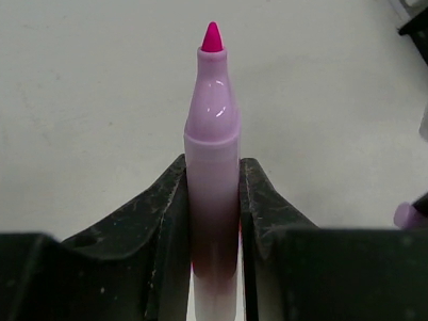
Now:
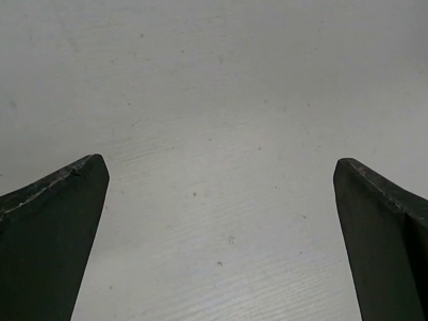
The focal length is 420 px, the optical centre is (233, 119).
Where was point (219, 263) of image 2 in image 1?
out of view
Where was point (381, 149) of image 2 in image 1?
[340, 205]
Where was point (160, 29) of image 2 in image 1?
[127, 115]
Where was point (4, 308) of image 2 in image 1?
on the gripper
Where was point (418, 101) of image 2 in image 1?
[370, 156]
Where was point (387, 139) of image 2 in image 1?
[344, 194]
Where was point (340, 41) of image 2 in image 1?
[293, 107]
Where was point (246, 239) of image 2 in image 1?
hidden
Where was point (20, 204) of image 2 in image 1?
on the gripper
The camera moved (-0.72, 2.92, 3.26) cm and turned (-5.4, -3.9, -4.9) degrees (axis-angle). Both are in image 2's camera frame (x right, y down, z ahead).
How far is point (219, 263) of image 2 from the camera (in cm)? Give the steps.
Match in image 1: out of view, so can't triangulate
Estimated depth: about 31.6 cm
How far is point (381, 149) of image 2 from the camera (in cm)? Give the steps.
Match in image 1: (340, 205)
Lens distortion: small
Without the rotation = (340, 205) rotated by (5.4, 3.9, 4.9) degrees = (363, 176)
Parallax in y = 176 - 149 = 27 px
Pixels from centre = 176 - 119 = 57 px
Depth = (focal length * move down - pixels from centre * move ahead) / parallax = (420 * 2.92 - 57 * 3.26) / 27 = (1226.4 - 185.82) / 27 = 1040.58 / 27 = 38.5 cm
